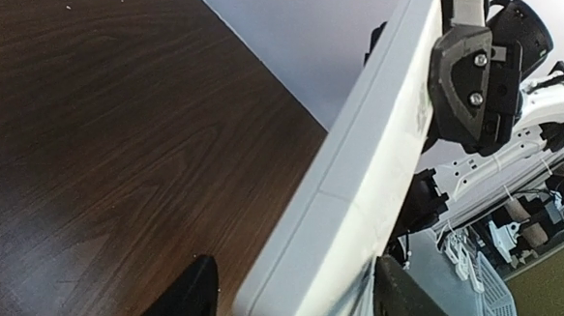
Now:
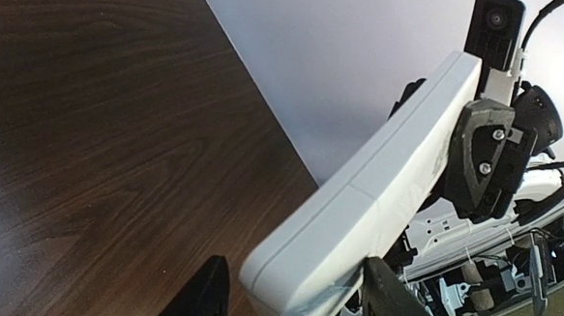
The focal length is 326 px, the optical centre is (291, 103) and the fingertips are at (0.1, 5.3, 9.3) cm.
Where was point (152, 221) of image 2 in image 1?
[176, 210]
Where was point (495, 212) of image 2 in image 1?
[500, 137]
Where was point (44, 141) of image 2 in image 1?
[60, 157]
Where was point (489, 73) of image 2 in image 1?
out of view
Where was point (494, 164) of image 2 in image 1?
[485, 91]
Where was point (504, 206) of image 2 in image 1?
[507, 129]
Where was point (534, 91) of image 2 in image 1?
[513, 4]
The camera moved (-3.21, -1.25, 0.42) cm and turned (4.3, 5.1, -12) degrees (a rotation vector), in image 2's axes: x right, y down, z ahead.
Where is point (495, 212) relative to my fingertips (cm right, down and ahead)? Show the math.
Same point in image 1: (500, 137)
Lens distortion: too large to triangulate
Depth ~ 17.0 cm
Right of the camera ~ 12.8 cm
Down from the camera ~ 6.8 cm
Offset = (right, down, depth) - fingertips = (12.8, 6.8, 17.0) - (0.1, 5.3, 9.3) = (12.7, 1.5, 7.7) cm
Between the fingers? no
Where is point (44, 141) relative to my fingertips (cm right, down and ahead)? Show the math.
Same point in image 1: (60, 157)
Lens distortion: large, but it has little effect on this depth
Corrected for the turn = (60, 157) rotated by (-4.3, -5.1, 12) degrees = (1, 130)
Disparity in x = 1 - 44 = -43 px
Pixels from centre = 1 - 291 = -290 px
Depth = (focal length * move right - pixels from centre * move ahead) / disparity = (326 * (-3.21) - (-290) * 0.42) / (-43) = (-1046.46 - (-121.8)) / (-43) = -924.66 / (-43) = 21.5 cm
Right of the camera ~ -20.5 cm
Down from the camera ~ 3.2 cm
Offset = (right, down, depth) - fingertips = (-20.5, 3.2, 21.5) - (0.1, 5.3, 9.3) = (-20.6, -2.1, 12.2) cm
Between the fingers? no
